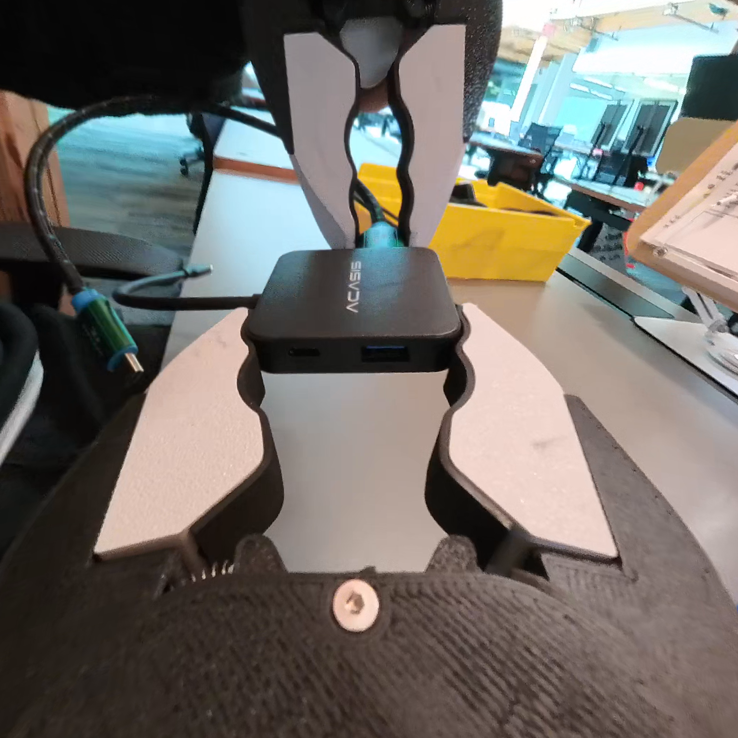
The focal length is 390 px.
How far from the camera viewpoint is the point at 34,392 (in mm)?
287

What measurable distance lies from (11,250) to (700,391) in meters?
0.761

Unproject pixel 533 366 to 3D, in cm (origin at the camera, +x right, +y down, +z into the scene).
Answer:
(4.1, -0.1, 10.0)

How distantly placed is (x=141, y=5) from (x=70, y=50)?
0.065m

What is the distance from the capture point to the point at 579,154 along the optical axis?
4.134 meters

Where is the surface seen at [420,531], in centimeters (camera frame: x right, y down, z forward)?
(2.8, 8.7, 22.4)

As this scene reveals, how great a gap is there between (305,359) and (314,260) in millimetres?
45

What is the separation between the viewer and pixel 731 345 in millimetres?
539

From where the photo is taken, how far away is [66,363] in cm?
31.7

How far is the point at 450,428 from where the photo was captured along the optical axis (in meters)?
0.083

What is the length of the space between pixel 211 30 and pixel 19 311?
0.290 m

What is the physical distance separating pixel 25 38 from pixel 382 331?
12.78 inches

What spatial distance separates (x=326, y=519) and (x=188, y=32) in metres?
0.299

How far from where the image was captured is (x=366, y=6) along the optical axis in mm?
133

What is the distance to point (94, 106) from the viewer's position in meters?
0.176

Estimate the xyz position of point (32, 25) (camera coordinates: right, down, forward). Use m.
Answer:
(-0.212, -0.217, 0.218)

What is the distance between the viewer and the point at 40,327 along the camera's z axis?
13.50 inches

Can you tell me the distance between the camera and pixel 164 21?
0.212 meters
